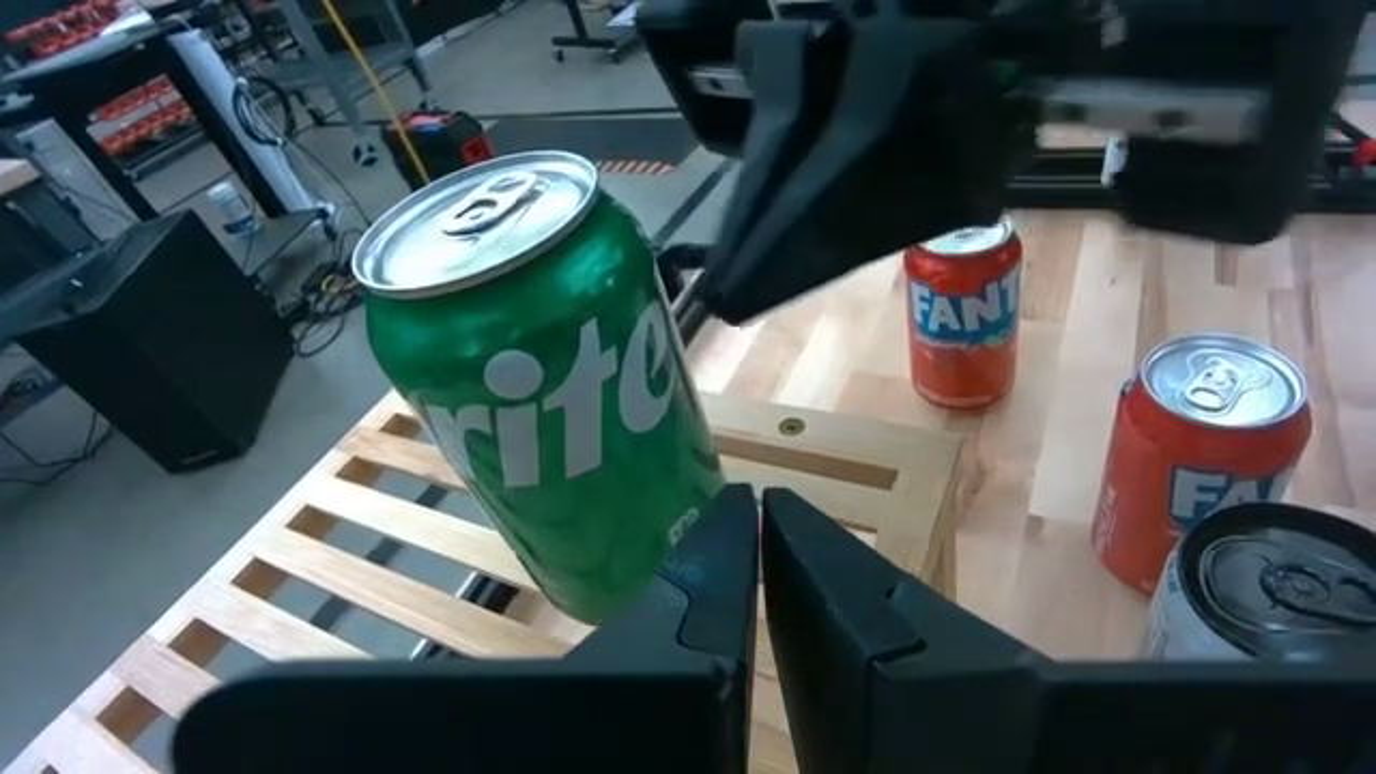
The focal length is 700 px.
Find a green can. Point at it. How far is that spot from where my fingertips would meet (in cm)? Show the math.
Where the fingertips would meet: pixel (758, 515), depth ≈ 11.0 cm
Green can: pixel (523, 334), depth ≈ 12.7 cm
Forward = object depth - fingertip depth = 12.7 - 11.0 = 1.7 cm
Right of the fingertips ≈ -4.1 cm
Down from the fingertips ≈ -3.0 cm
Distance = √(forward² + right² + down²) = √(1.7² + (-4.1)² + (-3.0)²) = 5.4 cm
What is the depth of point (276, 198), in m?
3.043
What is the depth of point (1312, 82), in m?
0.120
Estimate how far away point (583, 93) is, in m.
3.744
